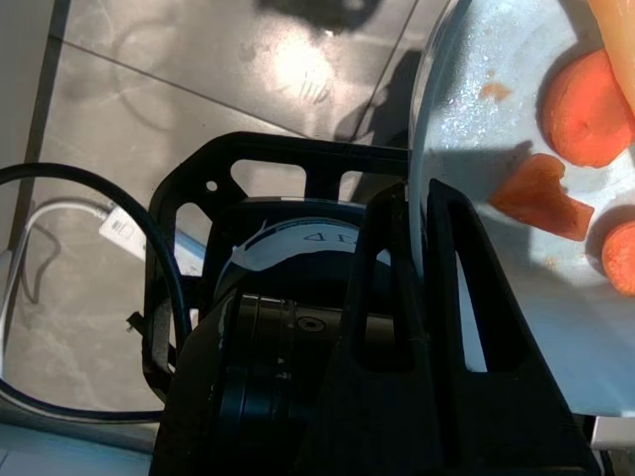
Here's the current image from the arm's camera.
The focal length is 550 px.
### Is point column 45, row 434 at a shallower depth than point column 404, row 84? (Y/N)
N

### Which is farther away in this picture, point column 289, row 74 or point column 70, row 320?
Point column 70, row 320

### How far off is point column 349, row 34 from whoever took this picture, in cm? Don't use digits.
Sixty-six centimetres

